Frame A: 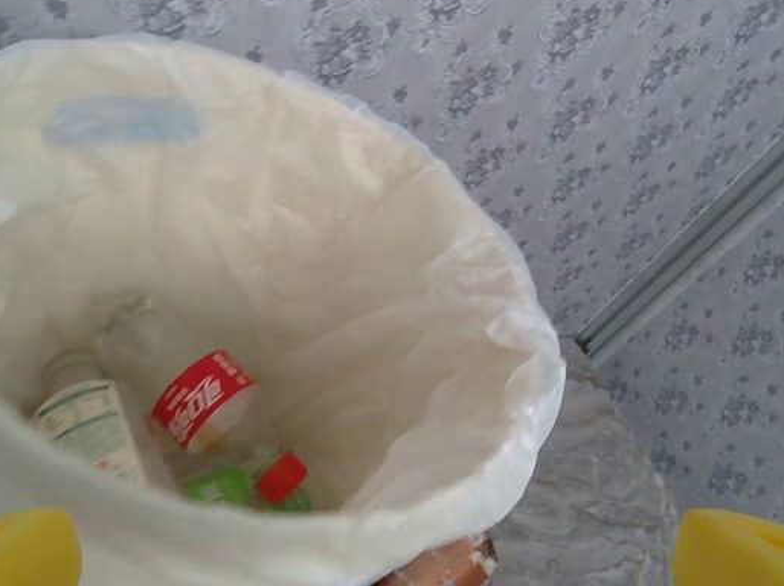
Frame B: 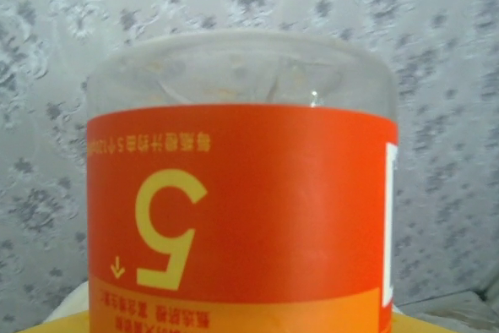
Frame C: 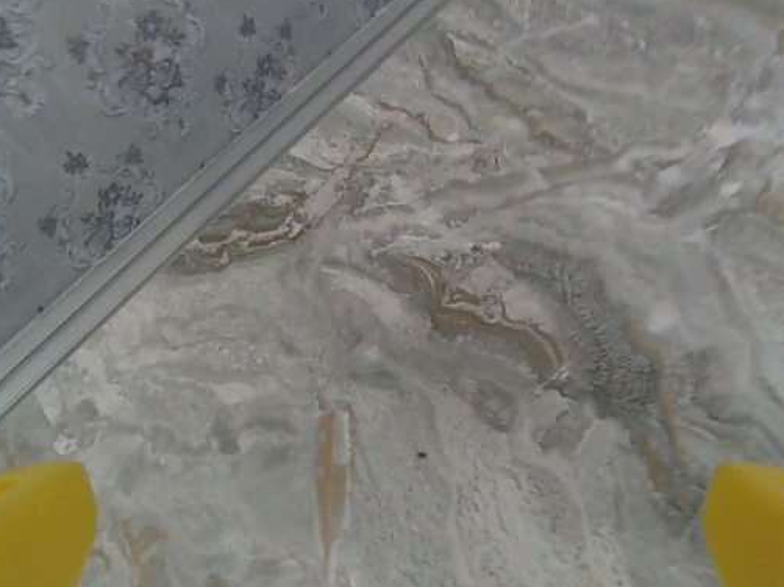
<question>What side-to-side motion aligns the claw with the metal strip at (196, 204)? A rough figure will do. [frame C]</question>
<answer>0.10 m to the left</answer>
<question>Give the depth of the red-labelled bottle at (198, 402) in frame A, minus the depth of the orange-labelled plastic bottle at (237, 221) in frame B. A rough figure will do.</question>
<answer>0.31 m</answer>
